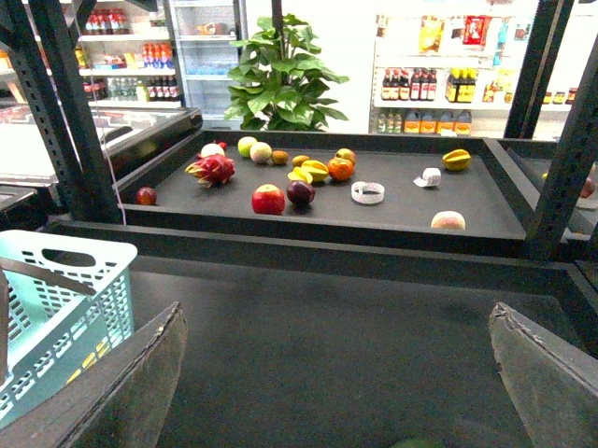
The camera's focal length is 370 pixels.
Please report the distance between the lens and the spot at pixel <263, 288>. 31.8 inches from the camera.
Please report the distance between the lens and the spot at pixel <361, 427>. 21.2 inches from the camera.
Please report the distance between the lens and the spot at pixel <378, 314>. 28.9 inches from the camera.
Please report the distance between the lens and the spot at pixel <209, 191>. 48.9 inches from the camera.
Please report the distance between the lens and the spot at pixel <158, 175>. 50.7 inches from the camera.
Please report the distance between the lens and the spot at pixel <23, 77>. 30.4 inches from the camera.
